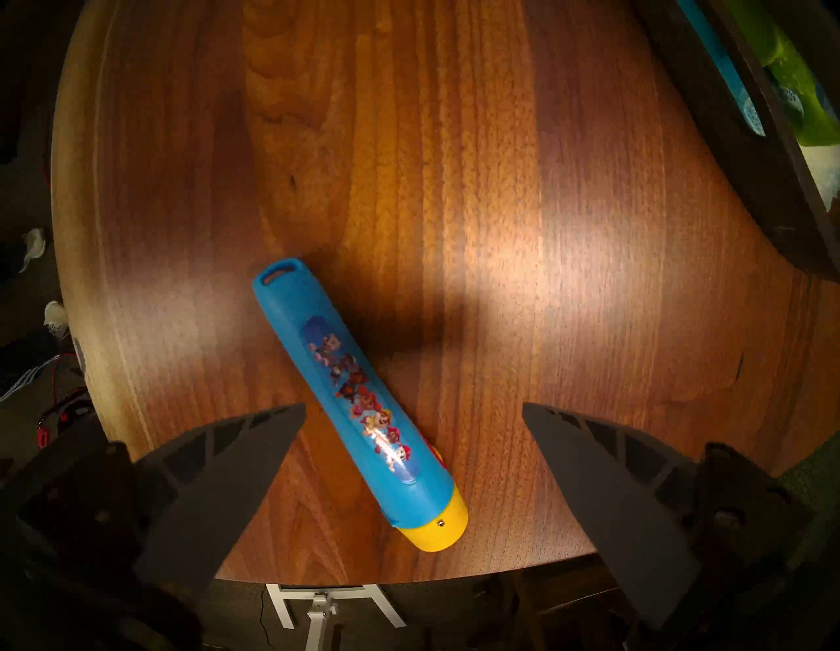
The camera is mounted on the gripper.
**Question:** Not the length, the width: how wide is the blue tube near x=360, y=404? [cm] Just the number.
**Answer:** 2.7

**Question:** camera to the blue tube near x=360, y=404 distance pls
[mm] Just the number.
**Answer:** 130

